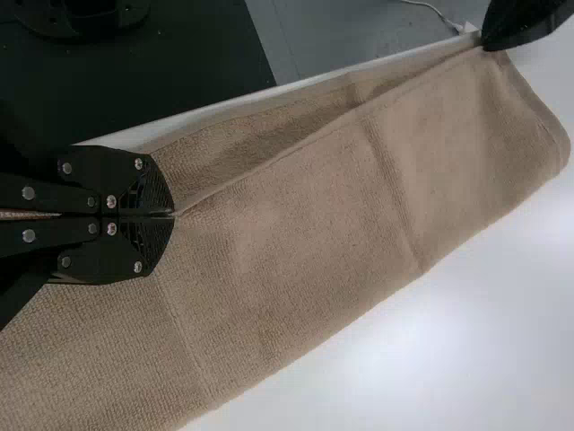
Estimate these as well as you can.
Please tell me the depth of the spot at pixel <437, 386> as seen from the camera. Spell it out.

thirty-three centimetres

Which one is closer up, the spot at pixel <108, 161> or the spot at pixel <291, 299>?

the spot at pixel <108, 161>

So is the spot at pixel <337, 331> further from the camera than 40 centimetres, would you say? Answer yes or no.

no

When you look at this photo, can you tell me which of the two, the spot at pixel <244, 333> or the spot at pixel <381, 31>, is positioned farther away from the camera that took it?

the spot at pixel <381, 31>

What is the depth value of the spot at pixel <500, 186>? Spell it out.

thirty-four centimetres

